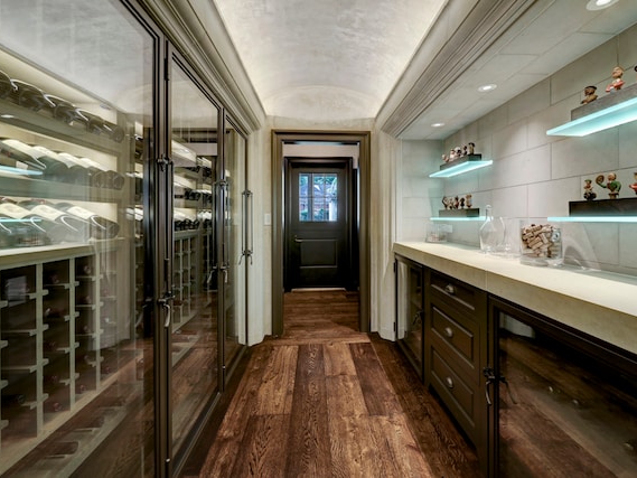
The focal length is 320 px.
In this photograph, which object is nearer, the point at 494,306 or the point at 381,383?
the point at 494,306

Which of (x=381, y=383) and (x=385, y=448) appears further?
(x=381, y=383)

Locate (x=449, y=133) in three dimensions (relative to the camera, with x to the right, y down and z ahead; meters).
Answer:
(1.20, -0.96, 2.88)

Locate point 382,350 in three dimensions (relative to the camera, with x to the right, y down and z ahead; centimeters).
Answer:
(59, 103, 291)

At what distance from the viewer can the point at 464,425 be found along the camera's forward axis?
161 cm

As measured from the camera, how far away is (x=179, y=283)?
161 cm

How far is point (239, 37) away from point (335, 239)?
378 cm

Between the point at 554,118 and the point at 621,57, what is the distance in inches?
15.1

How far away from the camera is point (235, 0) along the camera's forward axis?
1989mm

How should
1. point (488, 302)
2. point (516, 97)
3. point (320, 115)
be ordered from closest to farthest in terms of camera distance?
point (488, 302)
point (516, 97)
point (320, 115)

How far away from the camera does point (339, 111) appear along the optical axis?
331 centimetres

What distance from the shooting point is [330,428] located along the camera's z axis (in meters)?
1.84

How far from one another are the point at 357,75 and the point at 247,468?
121 inches

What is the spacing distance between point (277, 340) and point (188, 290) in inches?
66.9

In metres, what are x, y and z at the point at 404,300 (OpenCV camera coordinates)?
(0.75, 0.53, 2.73)

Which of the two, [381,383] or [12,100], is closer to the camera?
[12,100]

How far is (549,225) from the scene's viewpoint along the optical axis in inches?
61.0

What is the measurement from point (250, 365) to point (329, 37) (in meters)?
2.69

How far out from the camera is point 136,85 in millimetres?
1214

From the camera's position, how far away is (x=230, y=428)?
6.16 ft

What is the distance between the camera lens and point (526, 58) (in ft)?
4.88

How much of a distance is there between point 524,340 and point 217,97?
2079mm

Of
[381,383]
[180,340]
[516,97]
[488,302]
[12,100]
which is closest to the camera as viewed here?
[12,100]
